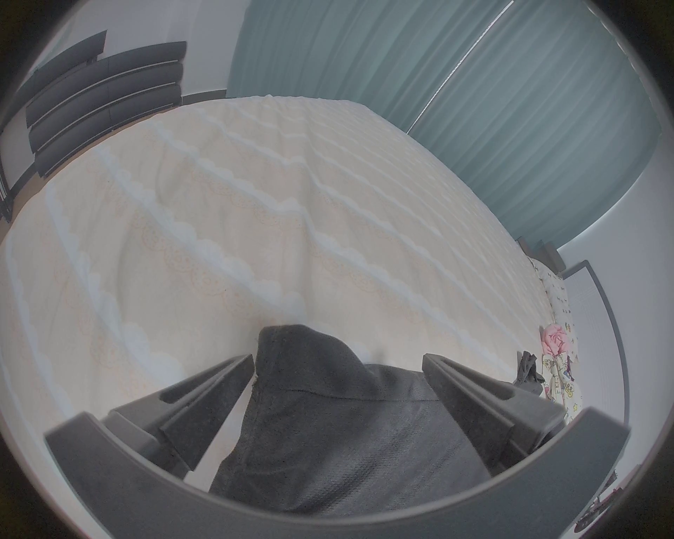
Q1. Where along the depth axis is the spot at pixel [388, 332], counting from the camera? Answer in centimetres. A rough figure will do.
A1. about 14 centimetres

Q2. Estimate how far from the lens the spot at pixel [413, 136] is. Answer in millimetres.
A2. about 1030 millimetres

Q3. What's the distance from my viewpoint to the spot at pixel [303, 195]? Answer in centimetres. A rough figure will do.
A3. about 18 centimetres

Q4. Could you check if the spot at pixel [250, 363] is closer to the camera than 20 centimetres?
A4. yes

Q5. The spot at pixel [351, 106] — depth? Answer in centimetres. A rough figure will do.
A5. about 62 centimetres

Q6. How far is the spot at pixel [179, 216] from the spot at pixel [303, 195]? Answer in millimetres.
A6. about 119 millimetres

